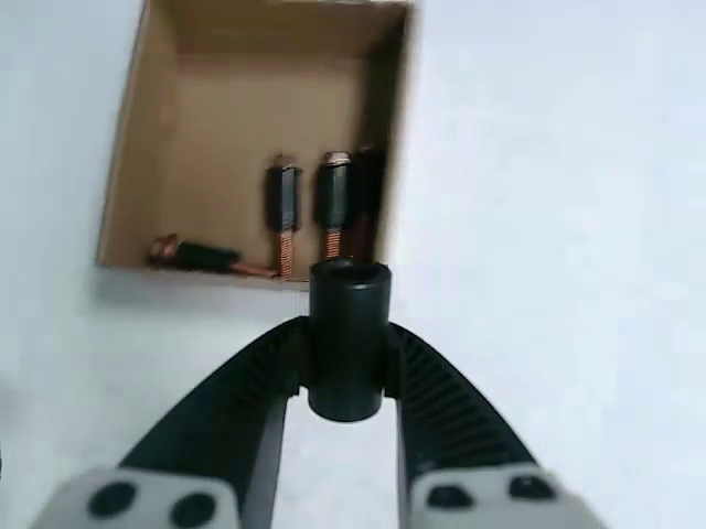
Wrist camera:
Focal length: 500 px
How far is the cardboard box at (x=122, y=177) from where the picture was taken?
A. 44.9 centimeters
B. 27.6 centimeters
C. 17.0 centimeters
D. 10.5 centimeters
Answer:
B.
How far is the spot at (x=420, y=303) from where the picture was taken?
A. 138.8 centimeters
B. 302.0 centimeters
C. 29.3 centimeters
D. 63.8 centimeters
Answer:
C.
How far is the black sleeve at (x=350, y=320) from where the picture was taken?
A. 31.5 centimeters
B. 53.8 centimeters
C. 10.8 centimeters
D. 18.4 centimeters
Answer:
C.
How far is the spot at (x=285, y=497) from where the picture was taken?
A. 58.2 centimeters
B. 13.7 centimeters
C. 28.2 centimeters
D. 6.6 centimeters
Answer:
C.
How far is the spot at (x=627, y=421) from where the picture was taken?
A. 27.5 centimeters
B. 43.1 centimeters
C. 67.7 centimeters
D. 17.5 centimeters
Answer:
A.
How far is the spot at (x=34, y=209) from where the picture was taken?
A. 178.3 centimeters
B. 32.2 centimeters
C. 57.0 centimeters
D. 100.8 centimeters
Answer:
B.
